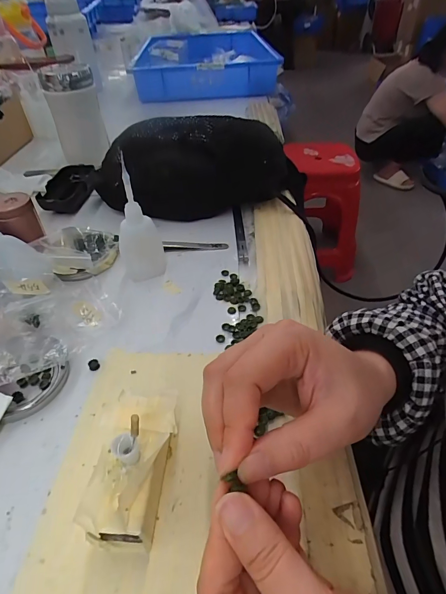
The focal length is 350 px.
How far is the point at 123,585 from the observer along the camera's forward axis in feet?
0.62

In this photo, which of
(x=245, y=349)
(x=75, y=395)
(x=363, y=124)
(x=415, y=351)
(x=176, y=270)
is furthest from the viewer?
(x=363, y=124)

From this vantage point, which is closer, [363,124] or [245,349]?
[245,349]

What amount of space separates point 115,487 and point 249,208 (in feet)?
1.19

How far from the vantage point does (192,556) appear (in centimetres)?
19.9

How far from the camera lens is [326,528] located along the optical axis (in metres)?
0.21

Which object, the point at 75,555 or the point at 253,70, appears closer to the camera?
the point at 75,555

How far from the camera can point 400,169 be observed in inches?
86.00

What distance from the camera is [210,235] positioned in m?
0.43

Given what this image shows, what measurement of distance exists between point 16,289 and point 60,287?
4.8 centimetres

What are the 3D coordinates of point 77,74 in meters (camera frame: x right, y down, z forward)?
(-0.207, -0.316, 0.500)

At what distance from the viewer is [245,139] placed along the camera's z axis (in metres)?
0.44

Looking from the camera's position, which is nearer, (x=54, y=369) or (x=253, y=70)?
(x=54, y=369)

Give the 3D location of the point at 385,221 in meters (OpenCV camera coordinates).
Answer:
(0.867, -0.405, 1.876)

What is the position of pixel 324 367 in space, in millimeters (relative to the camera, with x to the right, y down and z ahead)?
(55, 38, 188)

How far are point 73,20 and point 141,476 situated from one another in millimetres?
1018

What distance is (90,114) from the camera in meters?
0.56

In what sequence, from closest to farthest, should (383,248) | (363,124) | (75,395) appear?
(75,395)
(383,248)
(363,124)

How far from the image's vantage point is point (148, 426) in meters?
0.22

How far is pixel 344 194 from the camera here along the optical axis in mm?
1377

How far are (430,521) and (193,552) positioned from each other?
17.6 centimetres

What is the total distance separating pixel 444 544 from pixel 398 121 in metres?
2.23

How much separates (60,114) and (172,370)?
0.48m
